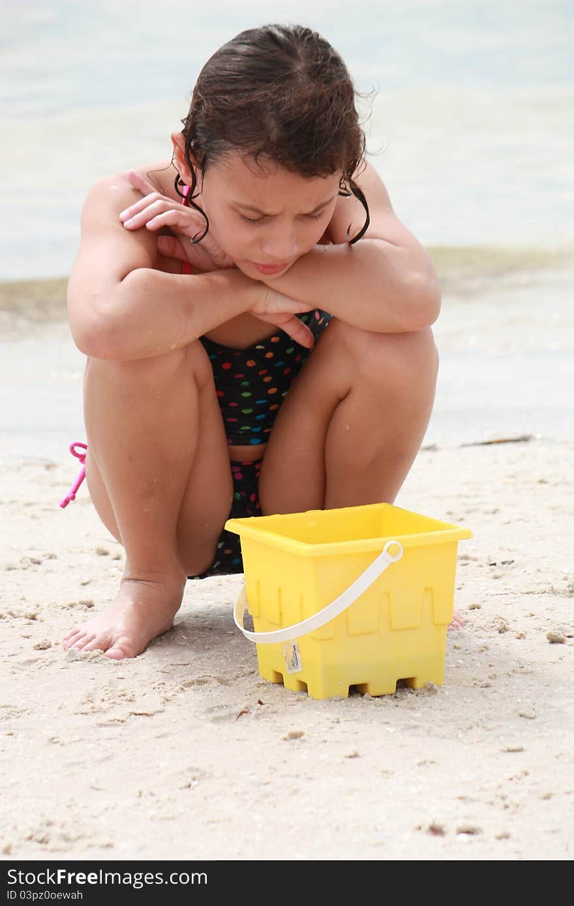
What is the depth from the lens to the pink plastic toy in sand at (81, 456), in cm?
347.3
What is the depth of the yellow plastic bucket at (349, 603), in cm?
304.9
